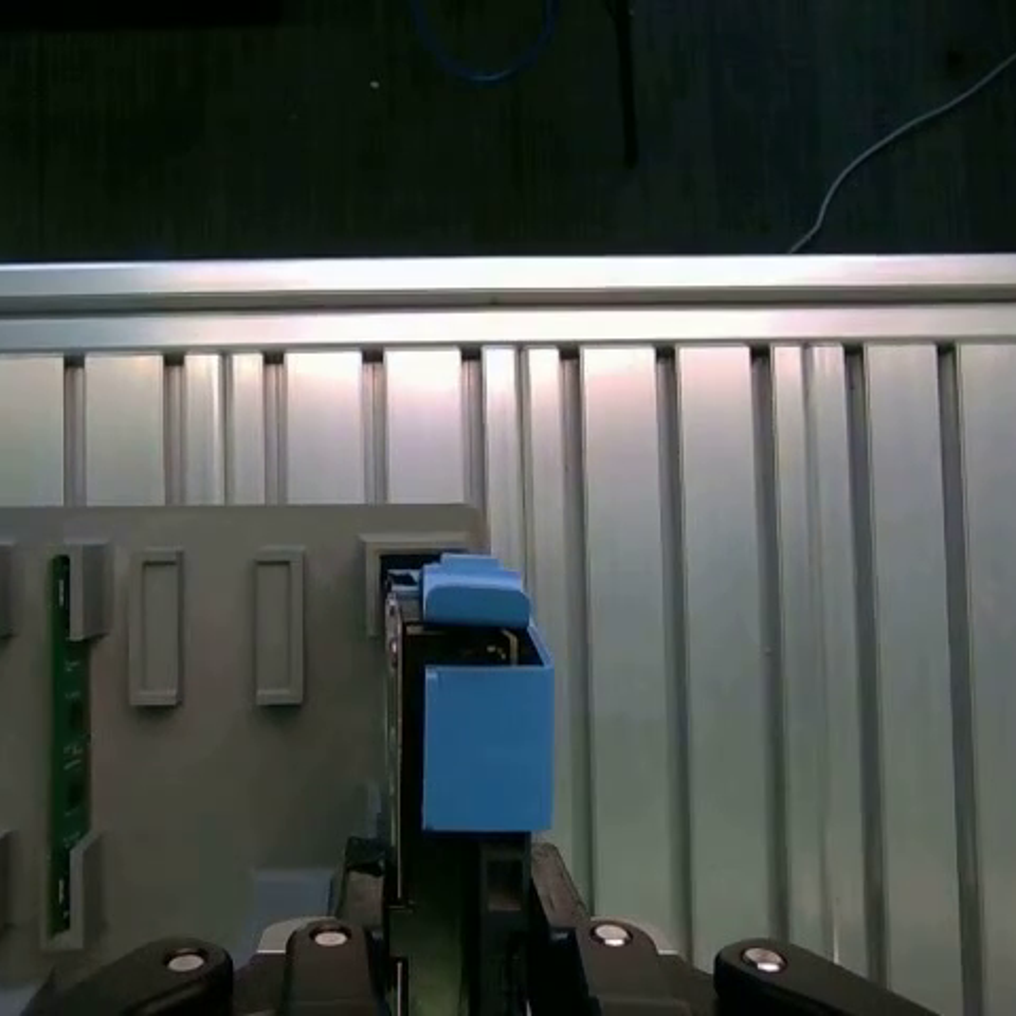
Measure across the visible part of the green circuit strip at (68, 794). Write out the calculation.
True span ~ 13.3 cm
Edge pixels: (68, 559), (68, 928)
Span in pixels = 928 - 559 = 369 px
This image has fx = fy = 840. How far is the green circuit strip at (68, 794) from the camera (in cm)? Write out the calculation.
Depth = focal length * true span / span in pixels = 840 * 13.3 / 369 = 30.3 cm
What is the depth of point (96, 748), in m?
0.319
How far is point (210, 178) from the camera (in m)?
1.143
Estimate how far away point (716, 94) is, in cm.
118.2
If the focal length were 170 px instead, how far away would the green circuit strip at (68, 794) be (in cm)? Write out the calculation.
Depth = focal length * true span / span in pixels = 170 * 13.3 / 369 = 6.1 cm
